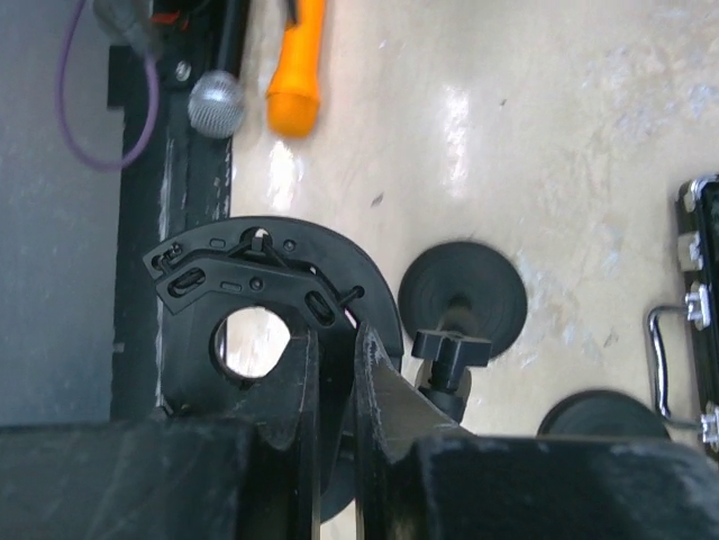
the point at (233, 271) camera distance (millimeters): 146
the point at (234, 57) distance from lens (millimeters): 438
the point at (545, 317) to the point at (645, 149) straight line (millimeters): 171
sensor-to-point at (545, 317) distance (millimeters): 435
